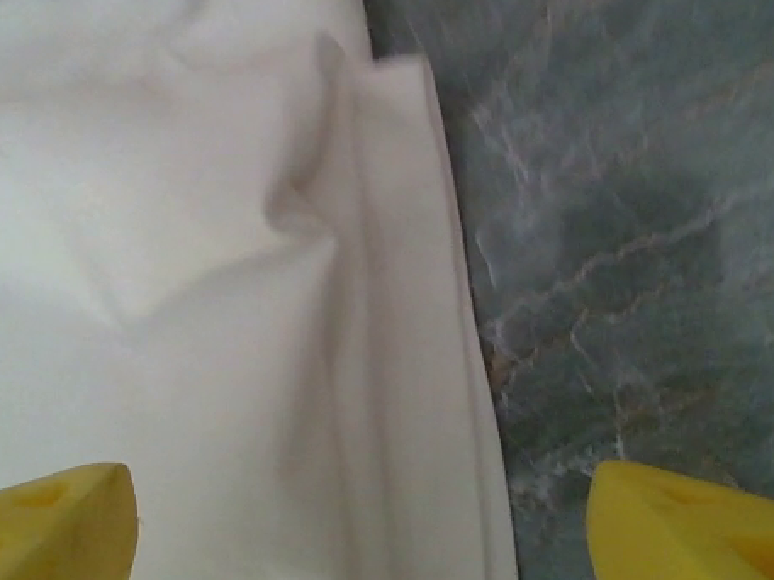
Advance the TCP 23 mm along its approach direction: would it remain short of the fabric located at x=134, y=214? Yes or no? yes
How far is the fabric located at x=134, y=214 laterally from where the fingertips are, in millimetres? 44 mm to the left
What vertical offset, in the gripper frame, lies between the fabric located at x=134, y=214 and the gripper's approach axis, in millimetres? 21 mm up
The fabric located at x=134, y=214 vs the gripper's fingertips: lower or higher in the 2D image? higher
